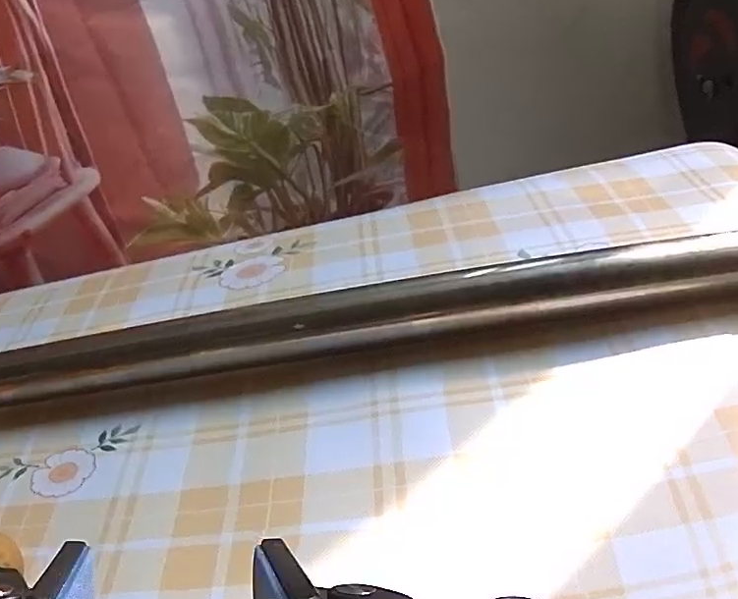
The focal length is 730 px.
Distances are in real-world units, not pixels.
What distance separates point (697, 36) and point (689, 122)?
0.164 meters

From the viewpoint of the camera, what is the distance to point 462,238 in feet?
1.329

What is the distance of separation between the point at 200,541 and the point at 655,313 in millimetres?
218

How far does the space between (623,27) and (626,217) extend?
104.8 cm

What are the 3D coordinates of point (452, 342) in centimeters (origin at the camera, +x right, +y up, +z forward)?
(3.7, -1.8, 32.0)

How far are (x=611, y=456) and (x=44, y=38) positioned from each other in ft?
2.184

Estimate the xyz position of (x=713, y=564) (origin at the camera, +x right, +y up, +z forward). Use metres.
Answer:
(0.116, -0.078, 0.207)

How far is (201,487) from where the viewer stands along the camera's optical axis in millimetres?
272

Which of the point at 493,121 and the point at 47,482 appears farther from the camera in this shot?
the point at 493,121

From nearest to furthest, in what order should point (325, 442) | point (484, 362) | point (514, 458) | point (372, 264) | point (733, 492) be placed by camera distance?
point (733, 492) < point (514, 458) < point (325, 442) < point (484, 362) < point (372, 264)

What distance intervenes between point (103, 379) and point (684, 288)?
26.9 cm

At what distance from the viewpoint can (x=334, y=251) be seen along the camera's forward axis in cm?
41.9

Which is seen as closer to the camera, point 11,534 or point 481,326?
point 11,534

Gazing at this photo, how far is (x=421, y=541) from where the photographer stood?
23.6cm

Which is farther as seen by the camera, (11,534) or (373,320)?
(373,320)

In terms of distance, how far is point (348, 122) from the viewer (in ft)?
3.004

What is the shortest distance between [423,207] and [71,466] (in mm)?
259

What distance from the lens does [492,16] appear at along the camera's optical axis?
1252 millimetres

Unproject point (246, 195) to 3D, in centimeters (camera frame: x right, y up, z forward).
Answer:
(-14.5, 12.6, 87.7)

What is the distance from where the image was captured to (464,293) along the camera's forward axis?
312 mm

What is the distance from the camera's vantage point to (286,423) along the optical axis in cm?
29.7

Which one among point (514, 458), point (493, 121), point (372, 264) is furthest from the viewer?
point (493, 121)

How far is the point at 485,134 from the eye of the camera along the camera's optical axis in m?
1.347
